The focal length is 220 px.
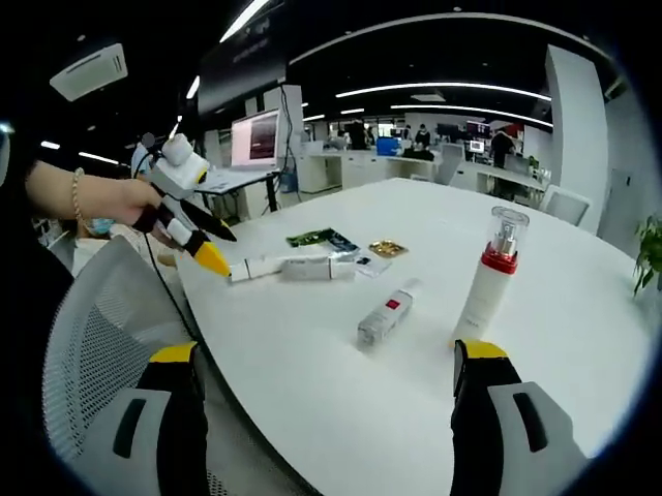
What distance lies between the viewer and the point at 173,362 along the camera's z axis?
7.1 centimetres

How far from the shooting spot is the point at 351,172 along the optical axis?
117.01 inches

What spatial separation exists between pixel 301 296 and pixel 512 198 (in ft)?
11.028

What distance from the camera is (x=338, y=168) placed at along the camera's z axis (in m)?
3.817

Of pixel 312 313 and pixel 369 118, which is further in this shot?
pixel 369 118

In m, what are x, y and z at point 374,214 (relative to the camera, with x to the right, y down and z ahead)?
(0.141, -0.103, 0.640)

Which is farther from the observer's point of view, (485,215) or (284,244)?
(485,215)

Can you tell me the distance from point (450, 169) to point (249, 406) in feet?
7.319

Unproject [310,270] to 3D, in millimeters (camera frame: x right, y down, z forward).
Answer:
(-28, 36, 360)

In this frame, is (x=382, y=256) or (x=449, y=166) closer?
(x=382, y=256)

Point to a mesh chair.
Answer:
(93, 341)

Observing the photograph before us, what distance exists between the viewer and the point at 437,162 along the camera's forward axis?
218.3 cm

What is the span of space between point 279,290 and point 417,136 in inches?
231.71

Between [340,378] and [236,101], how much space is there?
0.924 meters

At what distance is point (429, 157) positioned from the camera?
2.238 meters

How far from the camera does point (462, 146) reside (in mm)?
2660

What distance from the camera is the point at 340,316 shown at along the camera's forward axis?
28.8cm

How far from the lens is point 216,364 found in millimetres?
219
